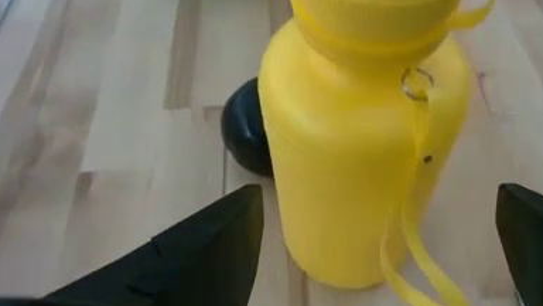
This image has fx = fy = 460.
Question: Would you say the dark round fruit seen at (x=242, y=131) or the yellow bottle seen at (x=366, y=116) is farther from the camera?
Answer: The dark round fruit

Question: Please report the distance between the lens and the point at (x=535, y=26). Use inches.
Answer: 13.1in

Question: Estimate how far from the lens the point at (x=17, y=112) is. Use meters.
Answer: 0.325m

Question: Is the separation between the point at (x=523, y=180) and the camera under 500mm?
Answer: Yep

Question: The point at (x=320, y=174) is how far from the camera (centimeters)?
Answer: 15.3cm

